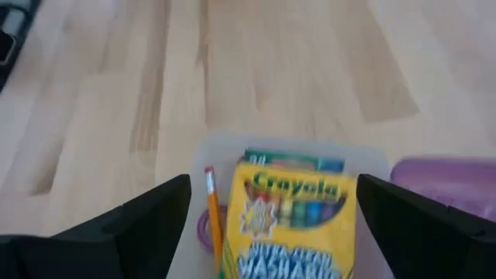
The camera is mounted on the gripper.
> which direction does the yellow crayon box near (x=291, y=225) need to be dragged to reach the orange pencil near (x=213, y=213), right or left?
left
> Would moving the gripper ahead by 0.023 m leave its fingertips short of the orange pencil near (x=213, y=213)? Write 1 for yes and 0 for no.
1
